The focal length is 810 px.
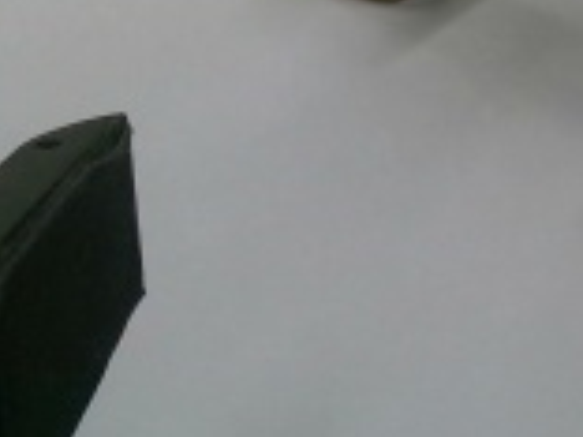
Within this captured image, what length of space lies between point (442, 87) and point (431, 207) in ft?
0.285

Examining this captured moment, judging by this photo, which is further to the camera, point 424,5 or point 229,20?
point 424,5

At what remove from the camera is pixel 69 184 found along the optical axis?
8.5 centimetres

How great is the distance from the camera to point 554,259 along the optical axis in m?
0.293

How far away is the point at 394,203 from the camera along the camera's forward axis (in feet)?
1.017

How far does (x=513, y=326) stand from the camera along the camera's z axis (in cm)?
26.9

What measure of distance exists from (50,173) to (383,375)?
7.15 inches

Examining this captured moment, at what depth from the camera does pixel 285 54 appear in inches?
15.05

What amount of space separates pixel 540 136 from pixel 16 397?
0.311 meters

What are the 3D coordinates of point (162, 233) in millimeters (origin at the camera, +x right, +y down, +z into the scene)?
(-44, 5, 288)

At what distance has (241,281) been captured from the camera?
27.4 centimetres

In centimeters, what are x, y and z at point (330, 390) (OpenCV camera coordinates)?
(1.2, 5.1, 24.5)

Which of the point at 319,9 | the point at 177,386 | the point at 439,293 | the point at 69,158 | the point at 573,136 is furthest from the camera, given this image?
the point at 319,9

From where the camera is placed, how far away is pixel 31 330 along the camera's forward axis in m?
0.077

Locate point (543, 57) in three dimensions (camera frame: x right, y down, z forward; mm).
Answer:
(129, -82, 401)

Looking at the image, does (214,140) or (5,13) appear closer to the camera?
(214,140)

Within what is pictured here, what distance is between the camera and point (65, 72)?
35.7 cm

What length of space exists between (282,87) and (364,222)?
92mm

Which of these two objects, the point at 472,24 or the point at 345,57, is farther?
the point at 472,24

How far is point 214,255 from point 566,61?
224 millimetres

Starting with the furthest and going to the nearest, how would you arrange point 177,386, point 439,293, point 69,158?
point 439,293 → point 177,386 → point 69,158

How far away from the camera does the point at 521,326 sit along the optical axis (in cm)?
26.9

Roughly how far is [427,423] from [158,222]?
0.384 ft
